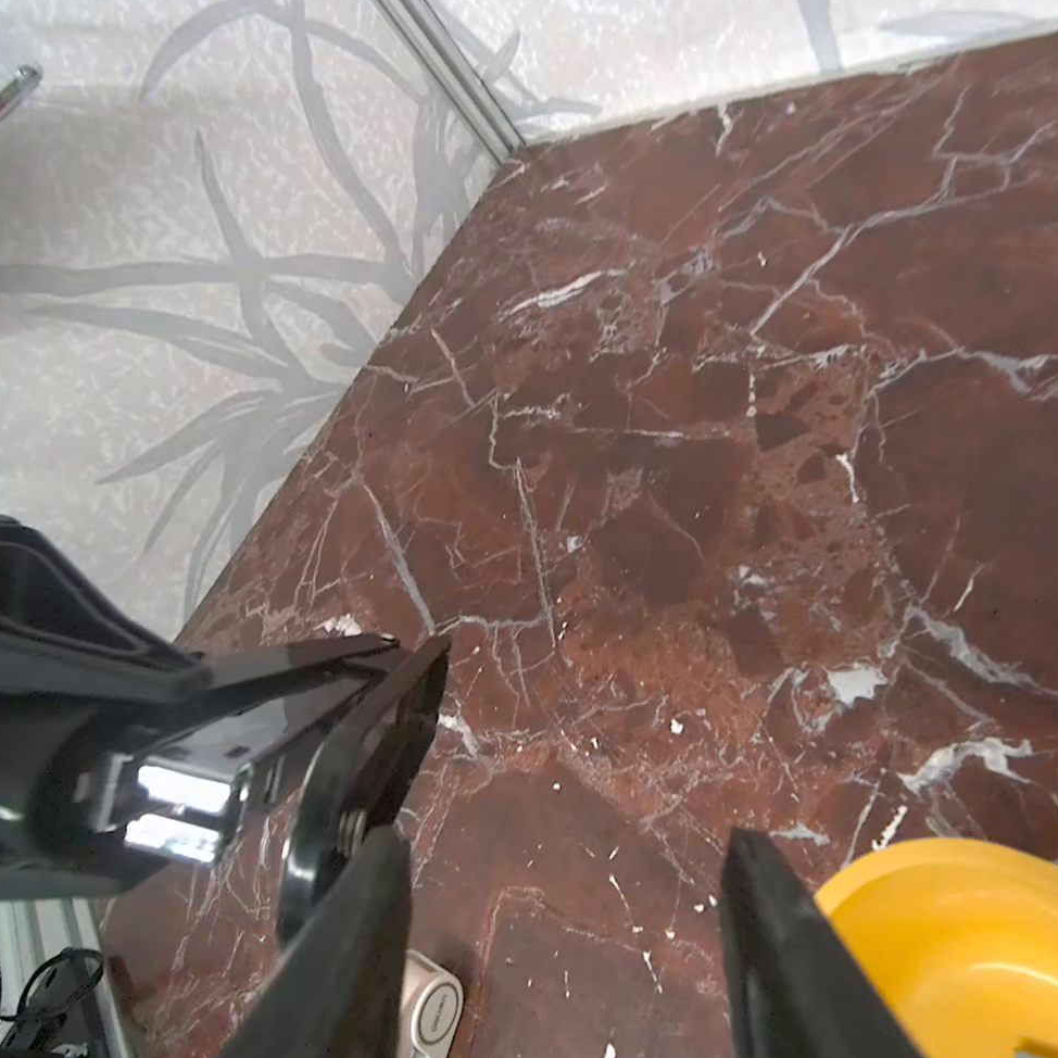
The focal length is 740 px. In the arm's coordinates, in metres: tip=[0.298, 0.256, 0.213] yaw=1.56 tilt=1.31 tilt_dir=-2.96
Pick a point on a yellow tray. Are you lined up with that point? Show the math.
Yellow tray: at (1014, 960)
Where the gripper would land if it went straight down: (951, 1057)
Gap right in the image ≈ 0.027 m
Gap up in the image ≈ 0.018 m
Image right, in the arm's axes = (cos(yaw), sin(yaw)) = (cos(1.56), sin(1.56)) = (0.011, 1.000)
Image up, in the arm's axes = (-sin(yaw), cos(yaw)) = (-1.000, 0.011)
Move = gap right × image right + gap up × image up = 0.027 × (0.011, 1.000) + 0.018 × (-1.000, 0.011) = (-0.018, 0.027) m
New position = tip + move = (0.298, 0.256) + (-0.018, 0.027) = (0.280, 0.283) m
Distance to move = √((-0.018)² + 0.027²) = 0.032 m
Lined up (within 0.02 m)? 0.032 ≥ 0.02, so no
